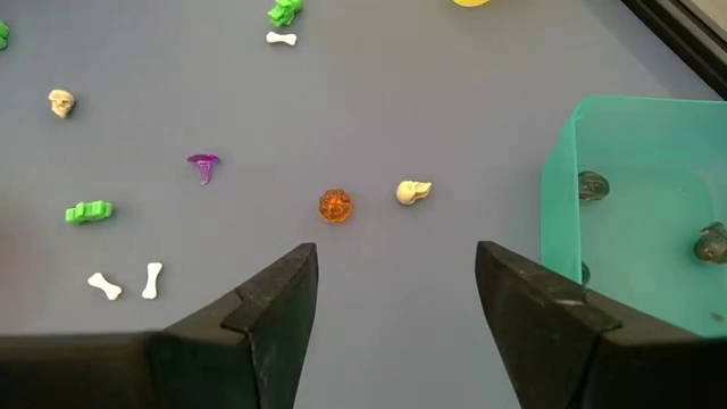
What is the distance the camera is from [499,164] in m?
0.27

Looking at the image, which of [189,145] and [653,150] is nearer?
[653,150]

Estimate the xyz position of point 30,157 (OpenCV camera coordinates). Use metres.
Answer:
(-0.275, -0.037, 0.304)

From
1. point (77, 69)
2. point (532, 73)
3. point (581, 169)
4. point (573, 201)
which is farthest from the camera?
point (77, 69)

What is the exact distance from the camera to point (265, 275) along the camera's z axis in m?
0.08

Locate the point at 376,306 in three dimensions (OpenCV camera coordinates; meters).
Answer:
(0.010, 0.068, 0.244)

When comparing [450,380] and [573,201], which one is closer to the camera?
[573,201]

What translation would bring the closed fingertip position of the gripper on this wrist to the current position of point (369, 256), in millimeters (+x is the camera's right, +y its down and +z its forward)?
(-5, 18, 145)

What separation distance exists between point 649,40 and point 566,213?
0.19 meters

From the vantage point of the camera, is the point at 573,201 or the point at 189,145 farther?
the point at 189,145

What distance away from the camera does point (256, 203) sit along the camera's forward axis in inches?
10.77

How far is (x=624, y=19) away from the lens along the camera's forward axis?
292mm

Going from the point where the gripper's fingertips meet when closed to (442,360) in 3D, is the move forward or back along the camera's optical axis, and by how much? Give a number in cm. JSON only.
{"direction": "forward", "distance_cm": 12.1}

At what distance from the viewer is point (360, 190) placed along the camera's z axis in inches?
10.60

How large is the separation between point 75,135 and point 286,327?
0.33 metres

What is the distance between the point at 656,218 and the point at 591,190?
48 millimetres

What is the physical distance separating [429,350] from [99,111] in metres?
0.33

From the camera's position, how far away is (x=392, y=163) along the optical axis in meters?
0.27

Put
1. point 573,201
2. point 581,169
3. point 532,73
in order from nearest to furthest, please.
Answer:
point 573,201 → point 581,169 → point 532,73

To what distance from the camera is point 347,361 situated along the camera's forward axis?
235 millimetres

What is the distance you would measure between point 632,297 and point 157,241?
0.33m

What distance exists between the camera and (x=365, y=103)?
0.29m

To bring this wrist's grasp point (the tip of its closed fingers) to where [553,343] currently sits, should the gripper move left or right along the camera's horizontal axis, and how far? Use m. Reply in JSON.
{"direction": "right", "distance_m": 0.026}

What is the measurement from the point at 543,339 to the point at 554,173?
18.3cm

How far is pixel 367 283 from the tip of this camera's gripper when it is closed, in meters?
0.14

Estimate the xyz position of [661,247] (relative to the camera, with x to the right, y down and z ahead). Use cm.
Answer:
(19.4, 2.9, 23.7)

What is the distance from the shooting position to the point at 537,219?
252 mm
